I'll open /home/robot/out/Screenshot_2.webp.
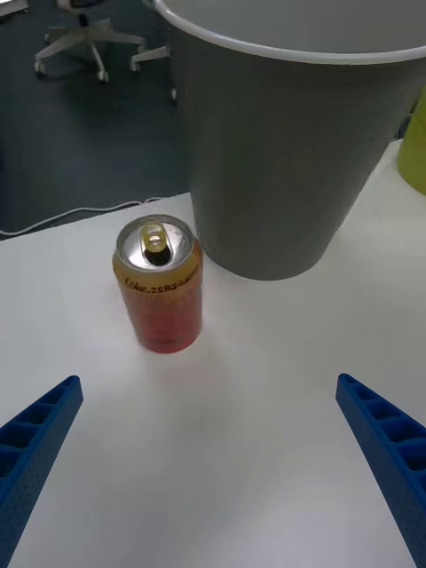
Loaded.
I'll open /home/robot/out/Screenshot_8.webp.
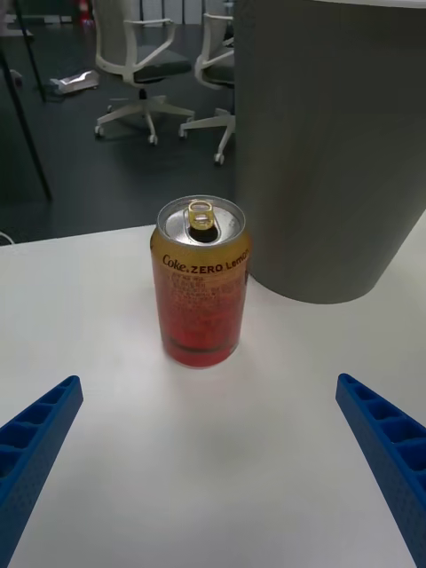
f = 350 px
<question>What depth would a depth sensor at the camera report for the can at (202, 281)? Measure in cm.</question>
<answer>21</answer>
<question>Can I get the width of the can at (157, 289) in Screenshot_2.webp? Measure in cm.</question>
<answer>6</answer>
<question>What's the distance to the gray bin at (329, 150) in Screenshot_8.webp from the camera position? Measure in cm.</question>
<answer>22</answer>
